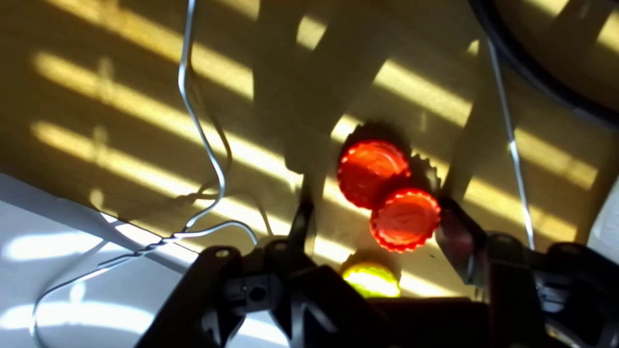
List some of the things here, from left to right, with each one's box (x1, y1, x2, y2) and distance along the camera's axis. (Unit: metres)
red bottle cap: [337, 140, 411, 209]; 0.151 m
red bottle cap: [370, 188, 441, 253]; 0.154 m

